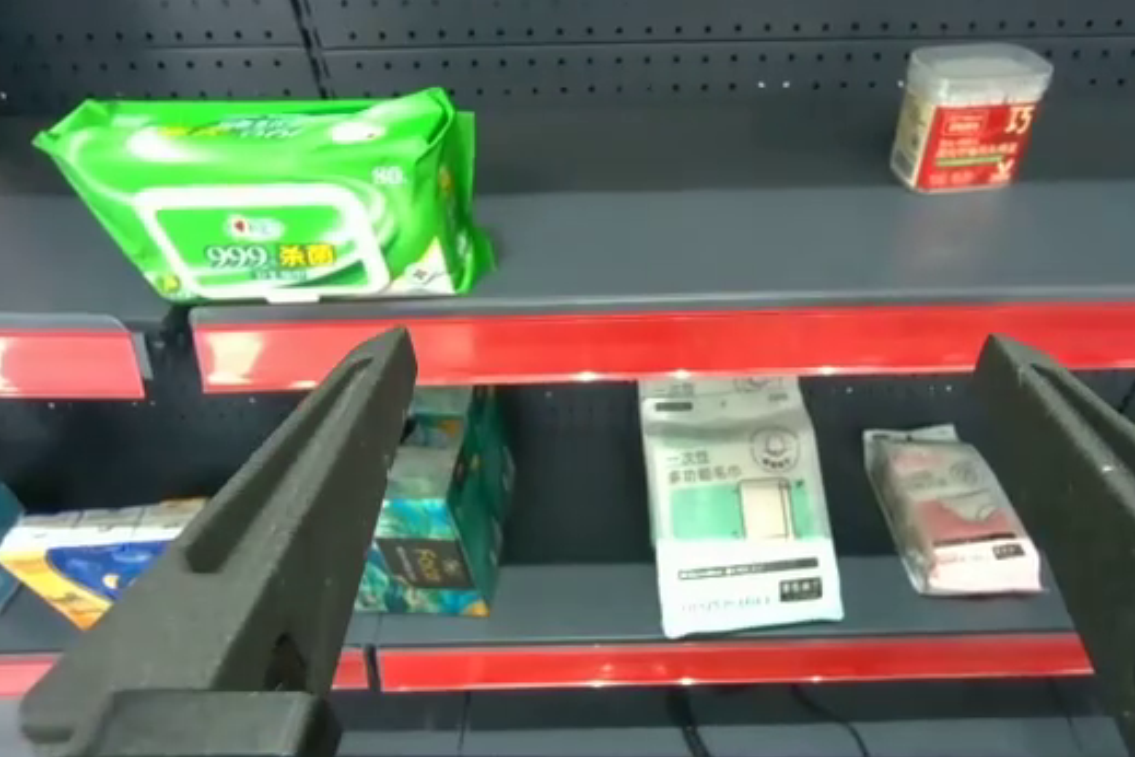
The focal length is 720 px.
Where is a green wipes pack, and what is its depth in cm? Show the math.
Position in the image: (281, 202)
Endpoints: (88, 204), (470, 192)
Size in pixels = √((470 - 88)² + (204 - 192)²) = 382 px
Physical size ≈ 20.5 cm
Distance from the camera = focal length · physical size / size in pixels = 720 · 20.5 / 382 = 38.6 cm
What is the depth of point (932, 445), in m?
0.83
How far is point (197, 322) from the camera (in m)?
0.42
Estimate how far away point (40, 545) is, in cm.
70.3
